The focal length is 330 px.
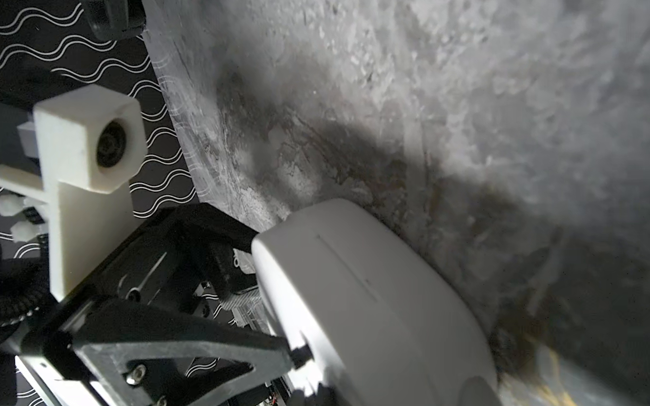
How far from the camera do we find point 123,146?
0.455 feet

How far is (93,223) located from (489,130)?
0.17 metres

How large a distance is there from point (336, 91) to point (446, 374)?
0.08m

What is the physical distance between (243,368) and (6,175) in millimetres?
121

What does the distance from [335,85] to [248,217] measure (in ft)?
0.62

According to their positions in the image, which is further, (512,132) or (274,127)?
(274,127)

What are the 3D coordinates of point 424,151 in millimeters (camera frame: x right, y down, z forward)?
(24, -12, 83)

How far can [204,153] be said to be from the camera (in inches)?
13.66

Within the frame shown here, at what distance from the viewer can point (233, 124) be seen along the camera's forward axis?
218mm

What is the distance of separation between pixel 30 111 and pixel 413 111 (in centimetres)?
13.6

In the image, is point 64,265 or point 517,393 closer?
point 517,393

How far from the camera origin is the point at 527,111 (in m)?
0.06

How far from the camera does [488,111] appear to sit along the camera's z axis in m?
0.07

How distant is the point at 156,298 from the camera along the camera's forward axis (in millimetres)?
177

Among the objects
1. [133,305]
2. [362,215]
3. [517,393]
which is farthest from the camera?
[133,305]

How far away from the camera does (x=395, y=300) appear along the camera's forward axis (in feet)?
0.28

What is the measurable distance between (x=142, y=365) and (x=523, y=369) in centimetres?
13.8

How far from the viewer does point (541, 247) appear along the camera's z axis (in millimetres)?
65

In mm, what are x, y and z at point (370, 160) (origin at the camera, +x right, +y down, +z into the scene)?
(14, -12, 103)

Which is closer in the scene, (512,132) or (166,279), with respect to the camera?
(512,132)

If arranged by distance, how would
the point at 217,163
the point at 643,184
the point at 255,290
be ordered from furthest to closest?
the point at 217,163 → the point at 255,290 → the point at 643,184

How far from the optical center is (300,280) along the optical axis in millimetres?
92

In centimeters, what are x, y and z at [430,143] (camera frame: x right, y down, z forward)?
(2.5, -1.3, 8.0)
